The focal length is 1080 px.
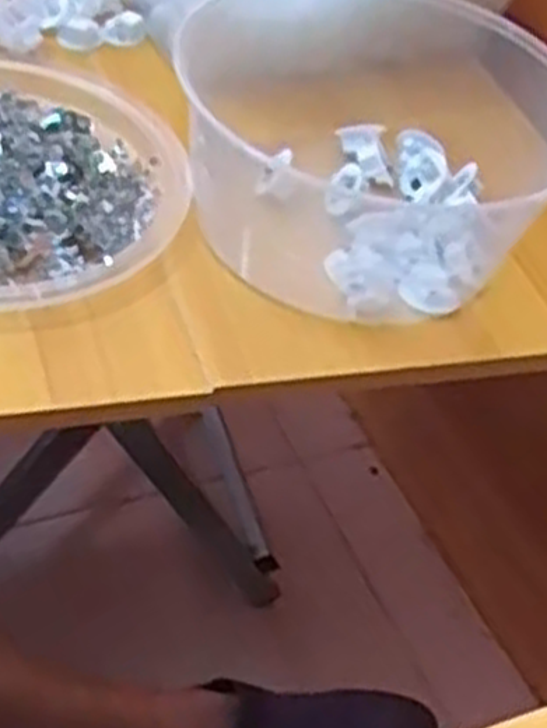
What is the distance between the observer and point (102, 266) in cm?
58.2

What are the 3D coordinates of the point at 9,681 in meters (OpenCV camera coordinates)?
(-0.187, 0.225, 0.751)

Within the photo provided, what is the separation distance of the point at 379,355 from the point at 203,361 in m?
0.10

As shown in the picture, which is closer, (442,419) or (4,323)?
(4,323)

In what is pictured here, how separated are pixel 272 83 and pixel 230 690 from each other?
480 mm

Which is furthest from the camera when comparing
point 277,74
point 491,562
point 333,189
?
point 491,562

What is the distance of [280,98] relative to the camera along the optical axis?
75.1 centimetres

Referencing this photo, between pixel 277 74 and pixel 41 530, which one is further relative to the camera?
pixel 41 530

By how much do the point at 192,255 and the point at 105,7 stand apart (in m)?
0.28

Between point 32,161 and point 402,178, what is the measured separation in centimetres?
23.2

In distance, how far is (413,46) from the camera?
78.1 cm

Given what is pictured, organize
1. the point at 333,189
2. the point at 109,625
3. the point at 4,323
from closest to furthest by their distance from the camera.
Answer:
the point at 4,323 < the point at 333,189 < the point at 109,625

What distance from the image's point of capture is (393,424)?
1.17 metres

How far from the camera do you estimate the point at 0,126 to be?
65.0 cm

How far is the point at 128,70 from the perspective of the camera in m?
0.79

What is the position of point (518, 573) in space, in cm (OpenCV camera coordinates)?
(23.5, 20.3, 106.8)

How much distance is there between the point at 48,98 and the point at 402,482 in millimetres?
635

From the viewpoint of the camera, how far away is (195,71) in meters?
0.69

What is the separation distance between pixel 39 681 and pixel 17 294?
33.5 centimetres

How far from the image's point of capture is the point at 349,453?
123.0cm

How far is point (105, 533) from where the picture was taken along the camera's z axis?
1.23m

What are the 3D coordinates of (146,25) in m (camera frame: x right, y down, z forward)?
(-0.093, -0.247, 0.787)

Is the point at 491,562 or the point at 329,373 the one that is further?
the point at 491,562
